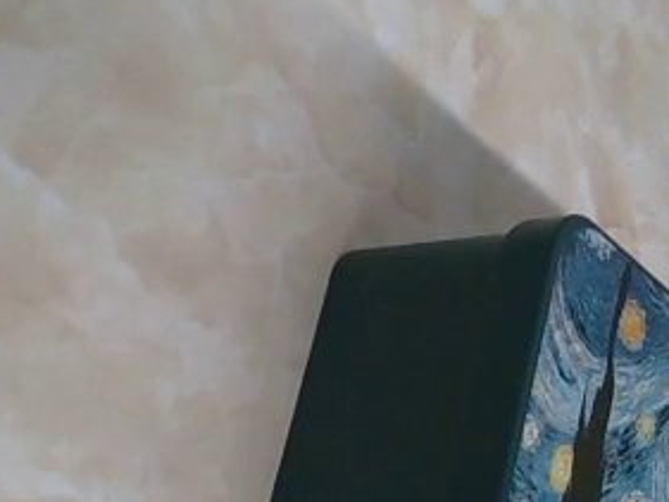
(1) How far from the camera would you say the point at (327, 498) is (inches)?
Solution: Roughly 9.4 inches
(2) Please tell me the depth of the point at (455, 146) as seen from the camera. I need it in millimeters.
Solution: Roughly 324 millimeters
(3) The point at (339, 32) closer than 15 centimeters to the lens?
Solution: No
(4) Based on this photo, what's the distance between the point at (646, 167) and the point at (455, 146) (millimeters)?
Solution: Roughly 134 millimeters
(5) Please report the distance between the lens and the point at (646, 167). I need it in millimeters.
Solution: Roughly 420 millimeters
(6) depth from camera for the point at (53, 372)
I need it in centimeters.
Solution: Roughly 20.8 centimeters
